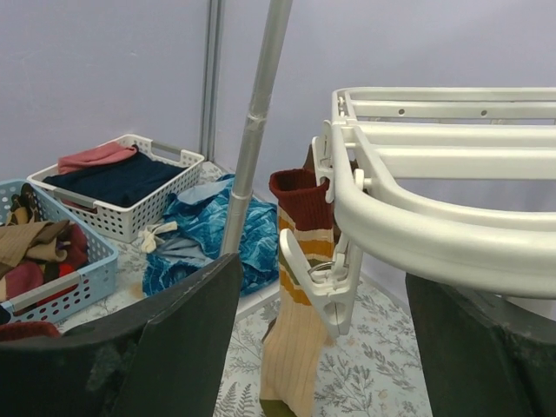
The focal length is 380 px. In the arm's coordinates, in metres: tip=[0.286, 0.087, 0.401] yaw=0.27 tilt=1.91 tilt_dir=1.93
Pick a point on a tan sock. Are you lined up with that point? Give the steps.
Tan sock: pixel (296, 339)
Going straight down, the gripper lands at: (322, 258)
Offset right in the picture ≈ 0.019 m (measured parallel to the ground, though from here the point appears left of the landing spot)
Offset up in the picture ≈ 0.156 m (measured parallel to the ground, though from here the point appears below the landing spot)
Picture right, in the arm's axes = (cos(yaw), sin(yaw)) = (cos(0.27), sin(0.27)) = (0.964, 0.267)
Picture up, in the arm's axes = (-sin(yaw), cos(yaw)) = (-0.267, 0.964)
Move = offset right × picture right + offset up × picture up = 0.019 × (0.964, 0.267) + 0.156 × (-0.267, 0.964) = (-0.023, 0.155) m
Target = tip + move = (0.286, 0.087) + (-0.023, 0.155) = (0.263, 0.242) m
Distance to move = √((-0.023)² + 0.155²) = 0.157 m
Lined up (within 0.02 m)? 0.157 ≥ 0.02, so no
